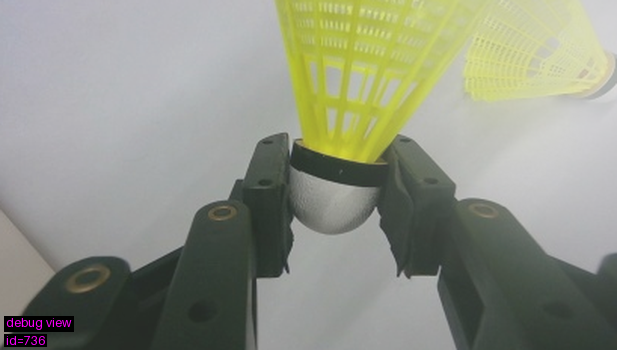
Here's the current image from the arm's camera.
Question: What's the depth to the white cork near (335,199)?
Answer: 3.6 inches.

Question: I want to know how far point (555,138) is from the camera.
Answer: 7.6 inches.

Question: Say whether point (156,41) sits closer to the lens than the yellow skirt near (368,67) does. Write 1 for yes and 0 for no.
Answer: 0

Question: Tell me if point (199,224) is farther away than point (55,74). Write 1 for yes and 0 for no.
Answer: 0

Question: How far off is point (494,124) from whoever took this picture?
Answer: 7.7 inches.

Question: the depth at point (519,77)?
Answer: 7.4 inches.

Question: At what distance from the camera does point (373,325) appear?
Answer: 7.0 inches.

